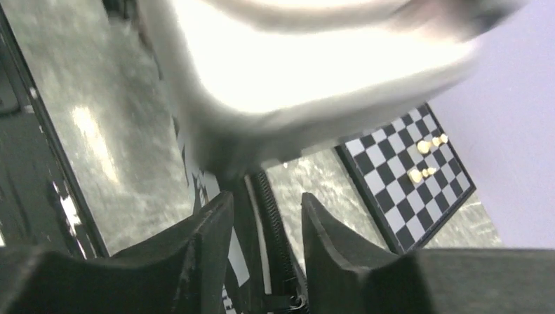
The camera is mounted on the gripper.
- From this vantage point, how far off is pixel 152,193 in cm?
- 35.5 centimeters
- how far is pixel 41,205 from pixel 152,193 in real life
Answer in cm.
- 10.5 centimeters
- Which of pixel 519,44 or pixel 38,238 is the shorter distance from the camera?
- pixel 38,238
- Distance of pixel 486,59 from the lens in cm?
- 60.5 centimeters
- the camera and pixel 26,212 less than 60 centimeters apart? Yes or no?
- yes
